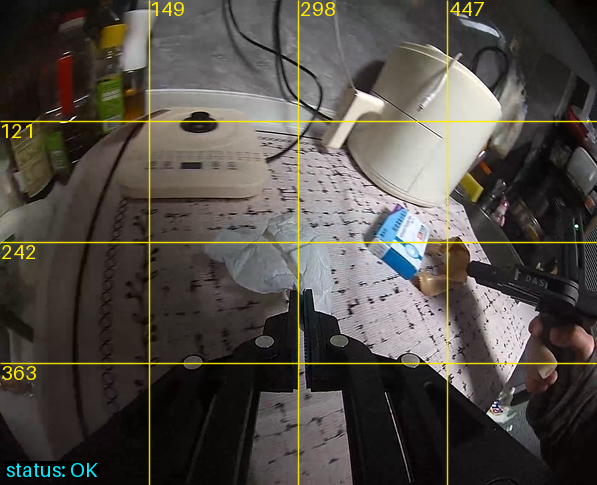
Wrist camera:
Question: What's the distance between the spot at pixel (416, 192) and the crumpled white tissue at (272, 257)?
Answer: Around 30.2cm, point to point.

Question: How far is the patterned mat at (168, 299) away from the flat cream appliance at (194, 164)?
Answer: ~14.3cm

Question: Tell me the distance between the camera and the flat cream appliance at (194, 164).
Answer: About 21.9cm.

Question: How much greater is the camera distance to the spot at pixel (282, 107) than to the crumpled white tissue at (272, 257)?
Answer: The spot at pixel (282, 107) sits 24.9cm further back.

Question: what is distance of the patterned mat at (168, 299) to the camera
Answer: The depth is 15.2cm.

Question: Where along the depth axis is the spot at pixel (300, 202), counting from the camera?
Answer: Estimated at 27.5cm.

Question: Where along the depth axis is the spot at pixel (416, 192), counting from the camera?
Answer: Roughly 33.7cm.

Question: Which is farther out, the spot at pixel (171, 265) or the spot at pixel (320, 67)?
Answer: The spot at pixel (320, 67) lies farther out.

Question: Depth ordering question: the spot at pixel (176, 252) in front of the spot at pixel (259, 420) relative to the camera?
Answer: no

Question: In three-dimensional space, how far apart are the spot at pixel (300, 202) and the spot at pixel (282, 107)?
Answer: They're about 23.8cm apart.

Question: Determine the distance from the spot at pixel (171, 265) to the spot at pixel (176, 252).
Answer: My estimate is 1.4cm.

